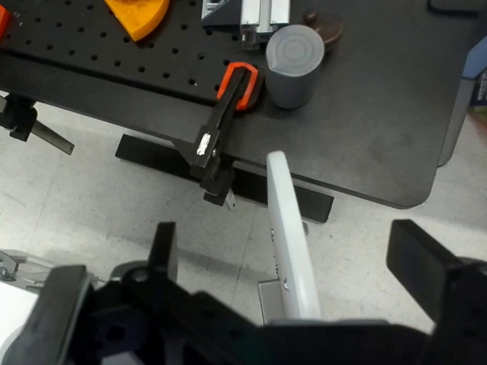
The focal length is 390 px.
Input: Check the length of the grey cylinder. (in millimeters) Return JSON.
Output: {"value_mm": 69}
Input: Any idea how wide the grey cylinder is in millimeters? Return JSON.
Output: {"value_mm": 40}
